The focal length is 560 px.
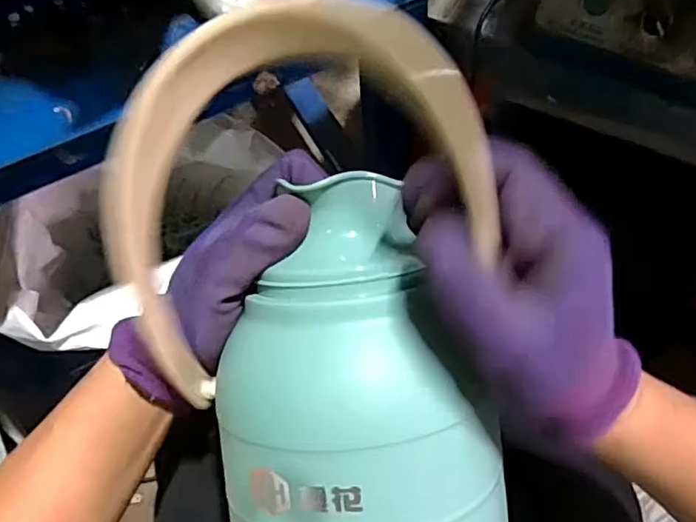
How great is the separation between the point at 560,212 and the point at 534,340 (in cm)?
5.2

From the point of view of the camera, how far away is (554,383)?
22.7cm

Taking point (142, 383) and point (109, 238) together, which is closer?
point (109, 238)

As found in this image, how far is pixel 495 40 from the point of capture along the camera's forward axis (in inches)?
24.15

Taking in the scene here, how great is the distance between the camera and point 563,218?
0.217m

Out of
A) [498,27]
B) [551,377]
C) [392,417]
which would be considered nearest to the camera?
[551,377]

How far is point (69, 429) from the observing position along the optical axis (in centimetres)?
29.5

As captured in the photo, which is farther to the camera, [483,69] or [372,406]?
[483,69]

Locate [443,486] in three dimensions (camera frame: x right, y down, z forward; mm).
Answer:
(43, 100, 254)

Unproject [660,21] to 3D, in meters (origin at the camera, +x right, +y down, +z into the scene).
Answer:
(0.304, -0.233, 0.514)

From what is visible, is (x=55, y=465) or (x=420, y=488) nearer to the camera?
(x=420, y=488)

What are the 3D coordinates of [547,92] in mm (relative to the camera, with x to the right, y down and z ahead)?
(234, -197, 632)

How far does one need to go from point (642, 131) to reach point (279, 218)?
1.745 ft

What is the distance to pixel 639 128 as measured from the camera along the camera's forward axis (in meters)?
0.621

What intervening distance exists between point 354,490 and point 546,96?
21.16 inches

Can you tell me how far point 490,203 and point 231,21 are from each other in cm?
12.1

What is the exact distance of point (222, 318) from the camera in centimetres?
28.7

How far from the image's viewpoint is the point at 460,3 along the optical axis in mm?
624

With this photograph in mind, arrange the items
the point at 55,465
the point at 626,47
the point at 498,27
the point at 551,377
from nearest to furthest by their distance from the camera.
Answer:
the point at 551,377 → the point at 55,465 → the point at 626,47 → the point at 498,27

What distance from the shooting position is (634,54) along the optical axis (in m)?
0.547

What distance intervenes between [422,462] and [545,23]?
49.5 cm

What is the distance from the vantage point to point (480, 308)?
0.213 m

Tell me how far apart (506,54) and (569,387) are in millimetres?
494
